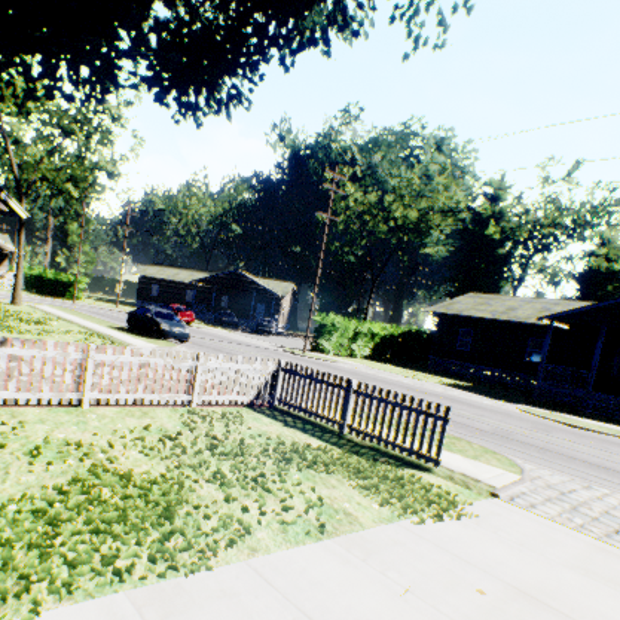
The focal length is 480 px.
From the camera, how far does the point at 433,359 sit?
126ft

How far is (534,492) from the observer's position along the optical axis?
8.71 m

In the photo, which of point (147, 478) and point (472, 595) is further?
point (147, 478)

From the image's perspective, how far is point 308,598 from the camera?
13.3 ft

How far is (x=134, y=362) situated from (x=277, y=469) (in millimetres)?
4246

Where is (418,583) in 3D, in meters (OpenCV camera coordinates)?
(1.12, 2.84, 4.72)

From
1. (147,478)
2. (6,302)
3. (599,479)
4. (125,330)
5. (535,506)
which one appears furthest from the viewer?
(6,302)

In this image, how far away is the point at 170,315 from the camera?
84.1 feet

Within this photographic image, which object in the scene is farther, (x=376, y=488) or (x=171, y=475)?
(x=376, y=488)

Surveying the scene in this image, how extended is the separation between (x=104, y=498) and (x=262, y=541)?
6.28ft

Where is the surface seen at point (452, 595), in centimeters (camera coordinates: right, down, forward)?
(143, 289, 462)

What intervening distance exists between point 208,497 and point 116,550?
5.78ft

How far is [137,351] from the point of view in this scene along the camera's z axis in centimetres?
974

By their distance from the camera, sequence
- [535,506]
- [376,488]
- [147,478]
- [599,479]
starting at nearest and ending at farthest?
[147,478] < [376,488] < [535,506] < [599,479]

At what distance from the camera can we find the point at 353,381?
34.8 feet

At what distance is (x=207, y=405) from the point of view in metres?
11.3

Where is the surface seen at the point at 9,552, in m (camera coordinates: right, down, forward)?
(-2.62, 2.12, 3.70)

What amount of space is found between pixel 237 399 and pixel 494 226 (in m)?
55.7

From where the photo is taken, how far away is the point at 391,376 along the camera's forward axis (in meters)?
26.1

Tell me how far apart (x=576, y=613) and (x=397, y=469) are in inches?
158

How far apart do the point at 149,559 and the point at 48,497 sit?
1744mm

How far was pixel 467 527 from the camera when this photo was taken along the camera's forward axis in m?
6.54

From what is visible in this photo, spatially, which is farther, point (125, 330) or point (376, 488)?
point (125, 330)
